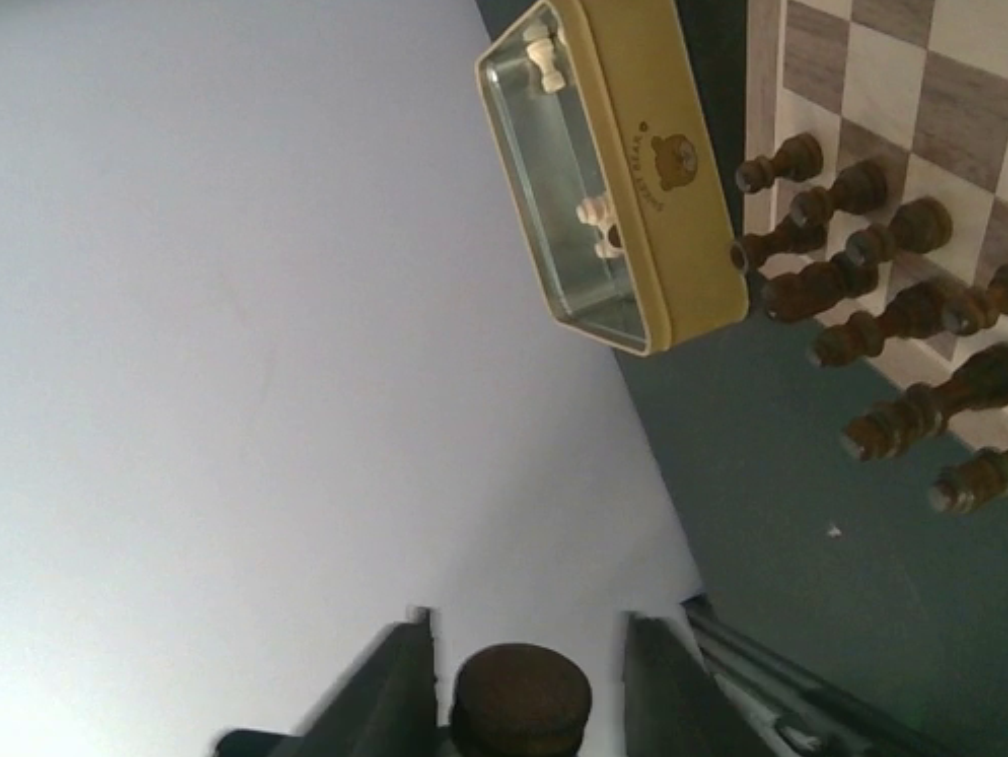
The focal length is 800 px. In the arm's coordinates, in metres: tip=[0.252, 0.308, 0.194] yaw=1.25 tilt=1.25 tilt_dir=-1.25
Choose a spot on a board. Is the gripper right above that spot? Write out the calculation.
Board: pixel (982, 65)
Where the gripper would land: (529, 658)
Error right in the picture ≈ -0.093 m (measured parallel to the ground, though from here the point appears right of the landing spot)
Error up in the picture ≈ -0.034 m (measured parallel to the ground, though from here the point appears above the landing spot)
Picture right, in the arm's axes = (cos(yaw), sin(yaw)) = (cos(1.25), sin(1.25)) = (0.315, 0.949)
Picture up, in the arm's axes = (-sin(yaw), cos(yaw)) = (-0.949, 0.315)
Move = error right * picture right + error up * picture up = -0.093 * (0.315, 0.949) + (-0.034) * (-0.949, 0.315) = (0.003, -0.099) m
Target = tip + move = (0.252, 0.308) + (0.003, -0.099) = (0.255, 0.209) m
Distance to move = sqrt(0.003^2 + (-0.099)^2) = 0.099 m
Lined up (within 0.02 m)? 0.099 >= 0.02, so no
